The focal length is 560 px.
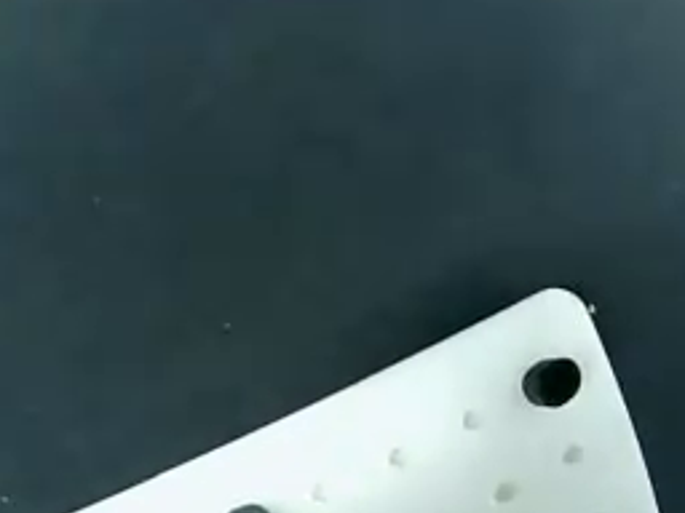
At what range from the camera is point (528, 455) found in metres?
0.127

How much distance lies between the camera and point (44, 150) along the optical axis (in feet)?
0.492

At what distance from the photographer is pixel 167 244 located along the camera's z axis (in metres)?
0.144

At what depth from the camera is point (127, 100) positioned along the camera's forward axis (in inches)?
6.04

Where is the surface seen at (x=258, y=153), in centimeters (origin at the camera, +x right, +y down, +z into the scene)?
(-2.2, -2.8, 15.0)

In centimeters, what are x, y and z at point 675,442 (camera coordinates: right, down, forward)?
(9.8, 4.6, 13.6)

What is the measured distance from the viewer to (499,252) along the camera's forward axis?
145mm

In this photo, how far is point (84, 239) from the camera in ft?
0.472

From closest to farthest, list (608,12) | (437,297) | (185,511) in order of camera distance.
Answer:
(185,511), (437,297), (608,12)

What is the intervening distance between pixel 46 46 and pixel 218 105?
0.066 m

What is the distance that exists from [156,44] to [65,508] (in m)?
0.139

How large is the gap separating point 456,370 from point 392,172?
0.177 ft

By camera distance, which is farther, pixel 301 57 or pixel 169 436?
pixel 301 57

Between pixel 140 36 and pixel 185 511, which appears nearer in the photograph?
pixel 185 511

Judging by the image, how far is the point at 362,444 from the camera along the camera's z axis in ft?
0.415

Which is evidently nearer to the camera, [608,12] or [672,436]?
[672,436]

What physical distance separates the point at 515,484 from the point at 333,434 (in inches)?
1.86

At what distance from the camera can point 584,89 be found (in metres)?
0.158

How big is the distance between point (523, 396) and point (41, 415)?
0.127m

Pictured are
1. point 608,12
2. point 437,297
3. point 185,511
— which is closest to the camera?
point 185,511

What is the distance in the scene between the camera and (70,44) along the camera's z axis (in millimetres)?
159

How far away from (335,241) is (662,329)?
9.6cm

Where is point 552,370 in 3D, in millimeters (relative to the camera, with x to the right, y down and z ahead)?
(50, 25, 126)
